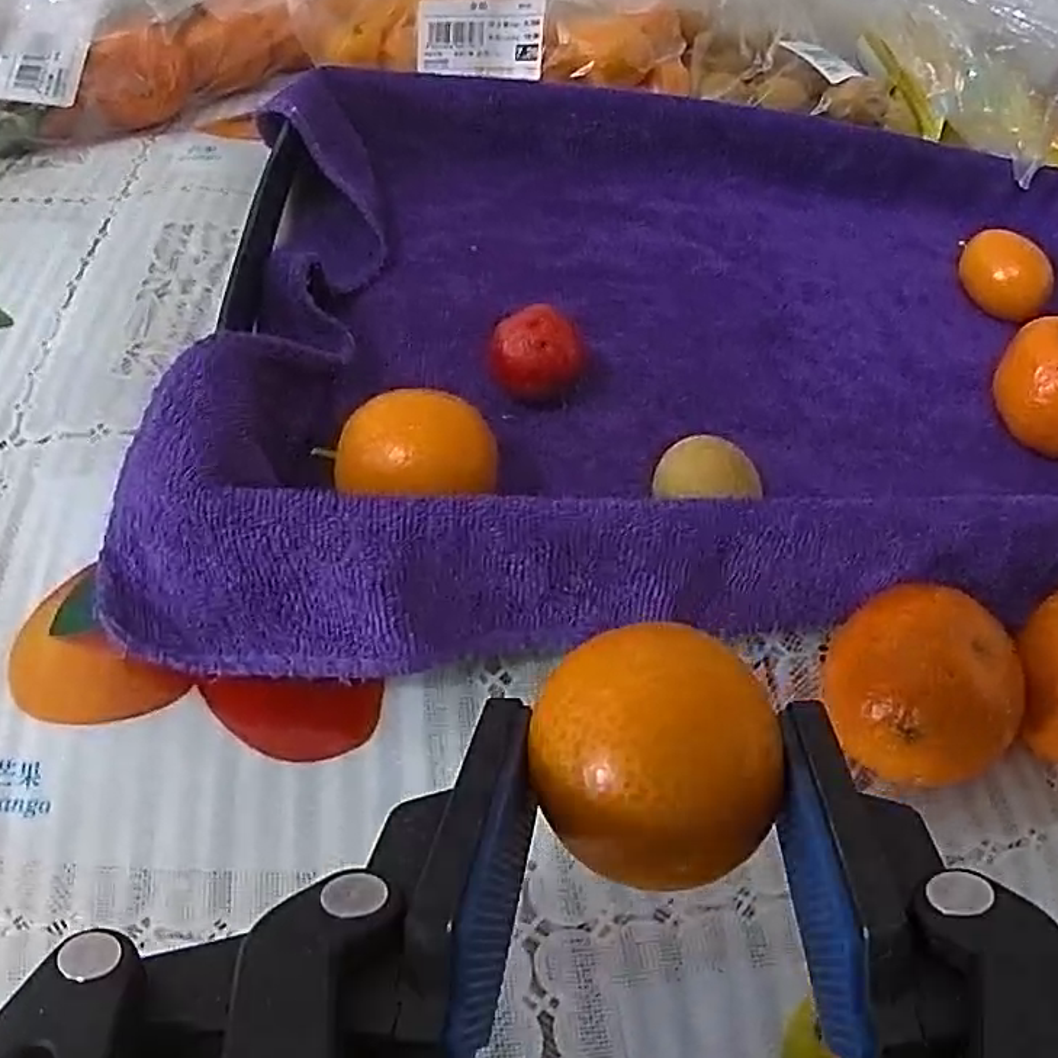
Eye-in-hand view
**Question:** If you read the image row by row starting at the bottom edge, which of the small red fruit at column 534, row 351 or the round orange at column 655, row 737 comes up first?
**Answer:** the round orange

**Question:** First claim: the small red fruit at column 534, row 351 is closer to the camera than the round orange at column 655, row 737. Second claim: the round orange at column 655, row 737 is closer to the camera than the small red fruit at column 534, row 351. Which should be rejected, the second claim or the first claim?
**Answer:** the first claim

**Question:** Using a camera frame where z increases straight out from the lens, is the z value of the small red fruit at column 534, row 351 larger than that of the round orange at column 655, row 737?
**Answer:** yes

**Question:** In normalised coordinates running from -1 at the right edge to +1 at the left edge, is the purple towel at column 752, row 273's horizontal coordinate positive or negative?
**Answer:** negative

